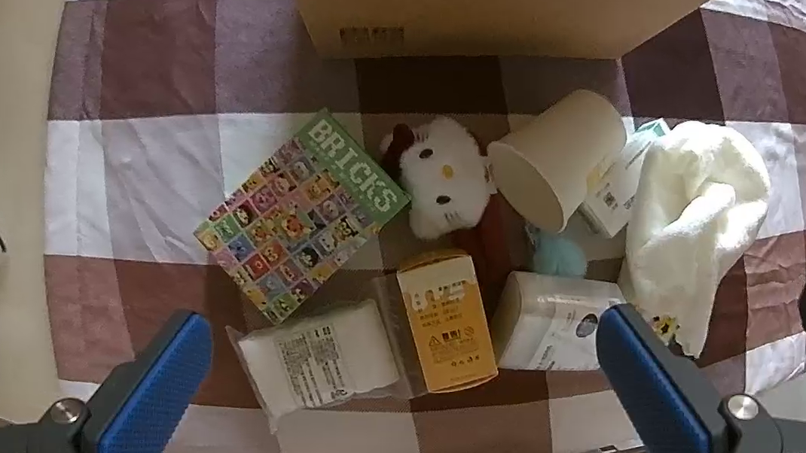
Suppose the paper cup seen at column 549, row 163 moved straight down the image without any sideways drift. Would it end up in the left half of the frame? No.
To slide the paper cup toward the centre of the photo, which side of it should you push on, right or left? Right.
